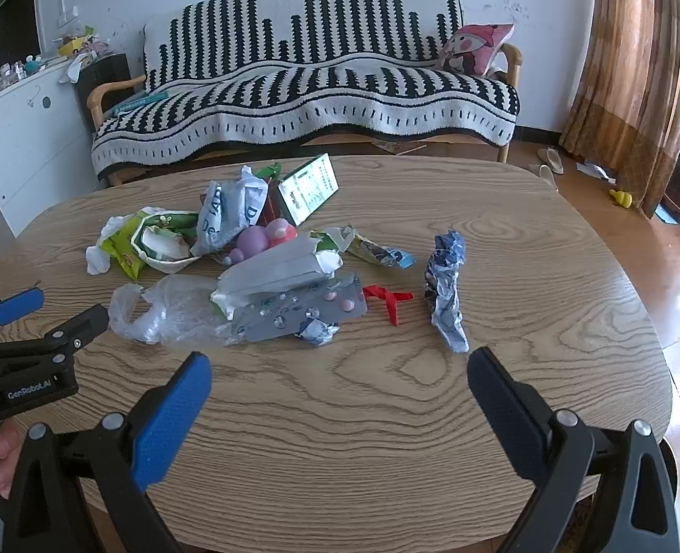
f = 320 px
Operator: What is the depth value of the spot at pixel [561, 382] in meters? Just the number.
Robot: 0.216
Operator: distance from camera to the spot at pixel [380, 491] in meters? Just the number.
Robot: 0.176
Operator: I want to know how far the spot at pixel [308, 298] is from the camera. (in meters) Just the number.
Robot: 0.233
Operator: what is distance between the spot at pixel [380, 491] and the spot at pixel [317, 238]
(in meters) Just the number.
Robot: 0.185
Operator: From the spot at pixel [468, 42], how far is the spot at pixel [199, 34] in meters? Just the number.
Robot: 1.207
